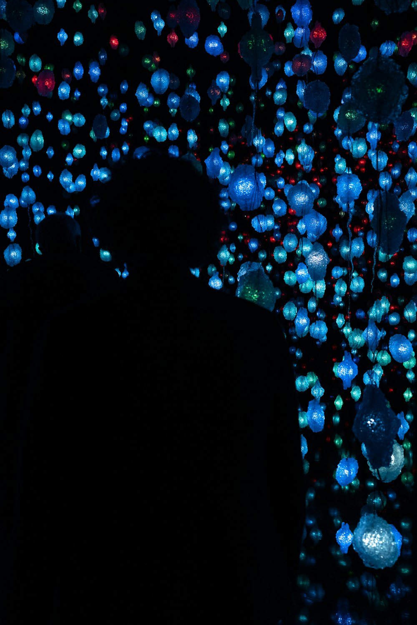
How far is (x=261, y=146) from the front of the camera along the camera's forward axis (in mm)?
4184

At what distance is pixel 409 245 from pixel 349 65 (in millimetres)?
1797

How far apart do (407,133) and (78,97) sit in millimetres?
2705

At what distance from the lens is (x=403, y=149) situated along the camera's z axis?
5305 mm

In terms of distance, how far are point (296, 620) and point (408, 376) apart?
316cm

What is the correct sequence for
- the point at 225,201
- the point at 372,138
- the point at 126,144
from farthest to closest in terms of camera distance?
1. the point at 126,144
2. the point at 372,138
3. the point at 225,201

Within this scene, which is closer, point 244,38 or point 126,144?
point 244,38

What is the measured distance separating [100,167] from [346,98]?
2631mm

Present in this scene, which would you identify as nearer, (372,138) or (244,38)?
(244,38)

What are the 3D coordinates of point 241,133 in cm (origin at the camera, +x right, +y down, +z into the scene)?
(30, -167, 541)

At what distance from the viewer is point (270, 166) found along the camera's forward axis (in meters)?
5.49

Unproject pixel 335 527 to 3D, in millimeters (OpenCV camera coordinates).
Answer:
(761, 1295, 3504)

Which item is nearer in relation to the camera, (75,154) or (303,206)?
(303,206)

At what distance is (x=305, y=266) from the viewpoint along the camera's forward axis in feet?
13.6

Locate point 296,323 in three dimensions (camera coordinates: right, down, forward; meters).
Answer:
(0.67, 0.08, 4.46)

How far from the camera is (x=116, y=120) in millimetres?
4918

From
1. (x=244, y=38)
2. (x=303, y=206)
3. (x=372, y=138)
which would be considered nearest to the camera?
(x=244, y=38)

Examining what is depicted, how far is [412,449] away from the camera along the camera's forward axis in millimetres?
5055

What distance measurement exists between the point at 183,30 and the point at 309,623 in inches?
110

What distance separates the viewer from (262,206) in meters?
4.90

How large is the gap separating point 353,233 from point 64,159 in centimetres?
283

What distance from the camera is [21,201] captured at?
14.7ft

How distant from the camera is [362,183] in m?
5.43
